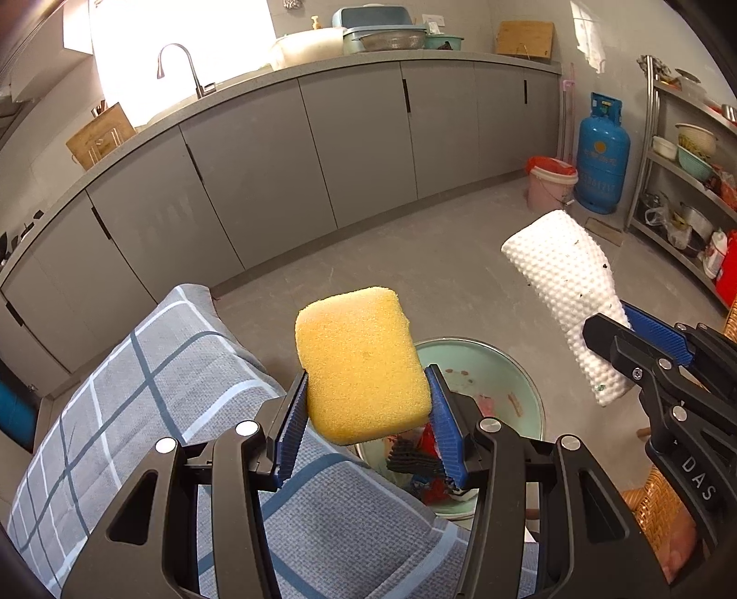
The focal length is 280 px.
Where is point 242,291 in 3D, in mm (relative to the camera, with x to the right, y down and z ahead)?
(-519, -47, 1122)

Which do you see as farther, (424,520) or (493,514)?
(424,520)

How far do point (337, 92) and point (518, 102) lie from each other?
3.322 ft

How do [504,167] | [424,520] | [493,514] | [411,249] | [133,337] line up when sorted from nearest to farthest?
[493,514] → [424,520] → [133,337] → [411,249] → [504,167]

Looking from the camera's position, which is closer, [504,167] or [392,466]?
[392,466]

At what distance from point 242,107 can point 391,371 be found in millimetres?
974

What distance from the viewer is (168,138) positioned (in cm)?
64.0

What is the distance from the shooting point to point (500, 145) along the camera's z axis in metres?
1.217

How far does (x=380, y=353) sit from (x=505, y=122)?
1.574 m

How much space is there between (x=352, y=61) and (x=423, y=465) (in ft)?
3.709

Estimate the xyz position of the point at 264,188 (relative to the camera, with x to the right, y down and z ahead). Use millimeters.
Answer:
(-361, -408, 920)

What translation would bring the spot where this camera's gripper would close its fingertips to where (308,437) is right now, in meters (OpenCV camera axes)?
(-0.043, 0.070, 0.070)

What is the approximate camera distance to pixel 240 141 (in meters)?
0.772

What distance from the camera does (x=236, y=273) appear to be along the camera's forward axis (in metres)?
1.077

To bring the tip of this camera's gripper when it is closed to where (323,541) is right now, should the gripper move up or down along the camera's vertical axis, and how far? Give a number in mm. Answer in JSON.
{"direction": "down", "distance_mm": 118}

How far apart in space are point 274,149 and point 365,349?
96.3 cm

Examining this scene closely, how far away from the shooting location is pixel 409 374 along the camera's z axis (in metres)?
0.108

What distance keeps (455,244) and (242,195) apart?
2.748 ft

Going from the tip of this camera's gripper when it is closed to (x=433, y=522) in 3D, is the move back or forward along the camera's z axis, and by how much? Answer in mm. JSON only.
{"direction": "forward", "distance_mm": 30}

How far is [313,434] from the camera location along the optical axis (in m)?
0.209

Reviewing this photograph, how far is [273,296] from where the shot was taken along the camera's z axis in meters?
1.066

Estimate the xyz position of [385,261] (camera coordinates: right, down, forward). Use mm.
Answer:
(77, -156, 1090)

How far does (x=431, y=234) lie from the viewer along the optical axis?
1167 mm

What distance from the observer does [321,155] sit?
93.1 cm

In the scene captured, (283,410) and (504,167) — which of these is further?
(504,167)

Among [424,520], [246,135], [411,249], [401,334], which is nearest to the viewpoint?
[401,334]

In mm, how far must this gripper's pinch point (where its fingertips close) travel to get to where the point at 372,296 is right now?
38
